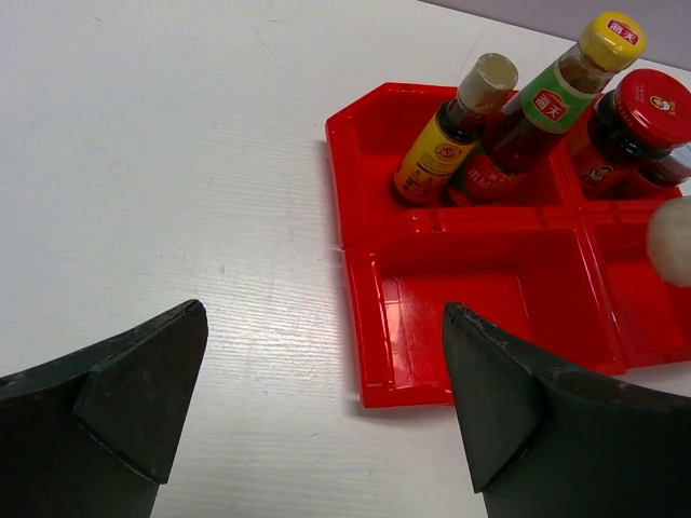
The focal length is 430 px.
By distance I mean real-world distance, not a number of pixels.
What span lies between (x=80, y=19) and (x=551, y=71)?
1.299 feet

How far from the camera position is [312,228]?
0.359 m

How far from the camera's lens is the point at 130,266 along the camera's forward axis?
31.7cm

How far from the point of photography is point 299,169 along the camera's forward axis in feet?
1.227

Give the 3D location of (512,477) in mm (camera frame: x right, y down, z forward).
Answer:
(37, 45, 89)

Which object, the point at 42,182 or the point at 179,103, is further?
the point at 179,103

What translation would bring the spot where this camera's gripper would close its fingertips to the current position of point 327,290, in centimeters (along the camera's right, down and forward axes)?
(-0.2, 0.6, 19.4)

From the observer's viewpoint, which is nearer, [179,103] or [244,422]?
[244,422]

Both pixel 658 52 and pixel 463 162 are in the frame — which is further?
pixel 658 52

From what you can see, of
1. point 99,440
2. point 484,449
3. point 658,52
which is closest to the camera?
point 99,440

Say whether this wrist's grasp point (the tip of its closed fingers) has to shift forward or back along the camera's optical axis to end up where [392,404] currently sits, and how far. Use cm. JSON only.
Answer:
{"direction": "forward", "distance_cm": 13.0}

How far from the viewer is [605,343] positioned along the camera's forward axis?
29.6cm

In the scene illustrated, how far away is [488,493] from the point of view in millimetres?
103

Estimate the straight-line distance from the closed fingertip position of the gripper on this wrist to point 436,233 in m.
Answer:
0.167

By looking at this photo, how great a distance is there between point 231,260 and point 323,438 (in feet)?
0.497

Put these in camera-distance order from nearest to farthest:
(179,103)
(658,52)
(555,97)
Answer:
(555,97) < (179,103) < (658,52)

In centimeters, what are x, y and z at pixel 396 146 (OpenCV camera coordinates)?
(5.4, -10.6, 38.4)

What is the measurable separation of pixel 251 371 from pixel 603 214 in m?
0.297

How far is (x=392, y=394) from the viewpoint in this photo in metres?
0.281

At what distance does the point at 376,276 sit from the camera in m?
0.307

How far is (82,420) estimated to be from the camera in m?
0.078

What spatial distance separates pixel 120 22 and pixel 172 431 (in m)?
0.409

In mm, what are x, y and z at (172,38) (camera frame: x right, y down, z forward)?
(-154, -210, 392)

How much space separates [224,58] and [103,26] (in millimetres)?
110

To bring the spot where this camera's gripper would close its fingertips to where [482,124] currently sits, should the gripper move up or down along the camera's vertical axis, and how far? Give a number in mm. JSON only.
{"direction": "up", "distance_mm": 110}

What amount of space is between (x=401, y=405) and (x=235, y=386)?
0.388 feet

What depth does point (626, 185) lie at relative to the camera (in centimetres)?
37.4
